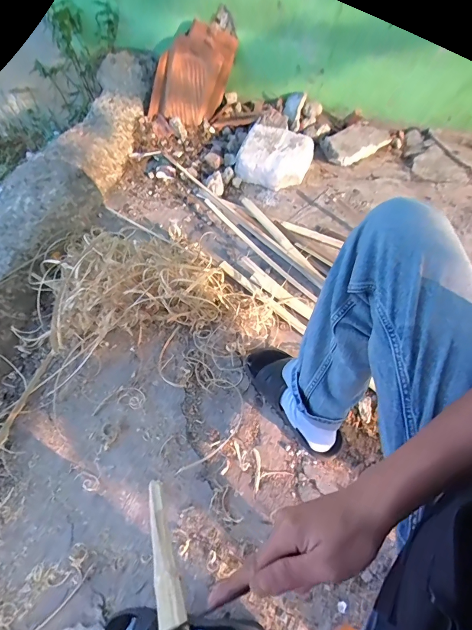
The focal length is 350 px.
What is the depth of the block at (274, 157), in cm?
123.0
